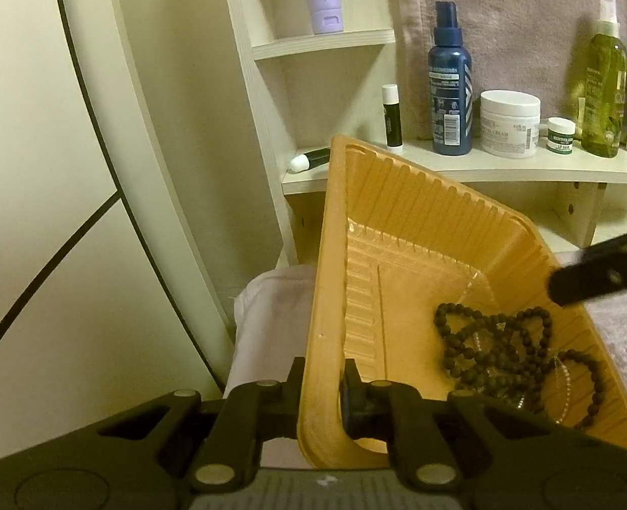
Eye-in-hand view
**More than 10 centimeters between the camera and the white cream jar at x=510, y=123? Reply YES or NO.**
YES.

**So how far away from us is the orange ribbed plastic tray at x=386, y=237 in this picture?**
Around 32.7 centimeters.

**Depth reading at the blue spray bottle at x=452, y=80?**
Around 30.1 centimeters.

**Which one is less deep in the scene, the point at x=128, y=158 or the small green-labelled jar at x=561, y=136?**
The small green-labelled jar at x=561, y=136.

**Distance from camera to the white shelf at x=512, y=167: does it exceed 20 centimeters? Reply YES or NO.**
YES.

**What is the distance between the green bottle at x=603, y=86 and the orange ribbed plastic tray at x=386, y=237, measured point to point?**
Around 29.0 centimeters.

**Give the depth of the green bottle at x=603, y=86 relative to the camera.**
Around 27.4 centimeters.

